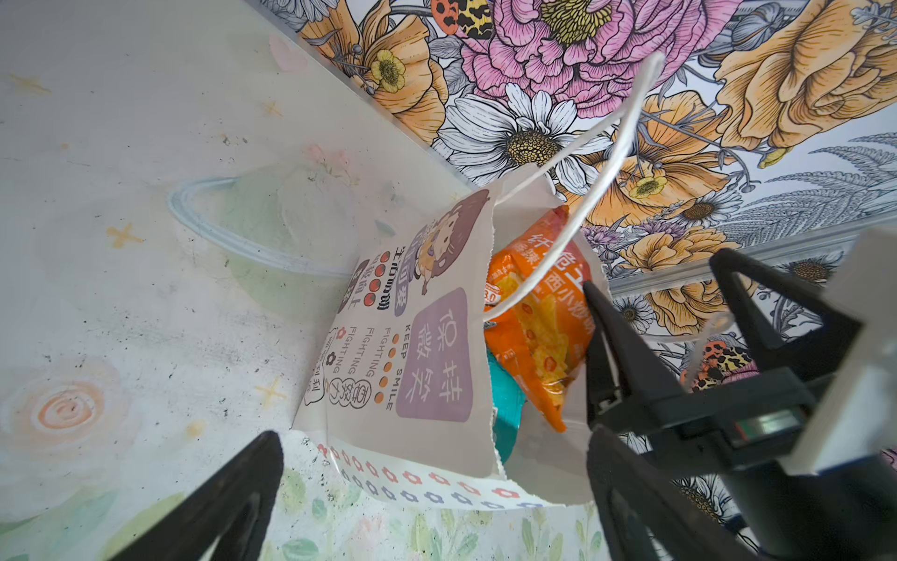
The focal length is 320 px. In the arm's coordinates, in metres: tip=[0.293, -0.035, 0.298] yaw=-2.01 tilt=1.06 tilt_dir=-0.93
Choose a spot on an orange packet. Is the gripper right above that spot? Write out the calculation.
Orange packet: pixel (540, 335)
Going straight down, the gripper lands at: (234, 429)
Error right in the picture ≈ 0.121 m
Error up in the picture ≈ 0.056 m
Picture right, in the arm's axes = (cos(yaw), sin(yaw)) = (cos(-2.01), sin(-2.01)) = (-0.425, -0.905)
Picture up, in the arm's axes = (-sin(yaw), cos(yaw)) = (0.905, -0.425)
Move = error right · picture right + error up · picture up = 0.121 · (-0.425, -0.905) + 0.056 · (0.905, -0.425) = (-0.001, -0.133) m
Target = tip + move = (0.293, -0.035) + (-0.001, -0.133) = (0.292, -0.168) m
Distance to move = √((-0.001)² + (-0.133)²) = 0.133 m
Lined up (within 0.02 m)? 0.133 ≥ 0.02, so no
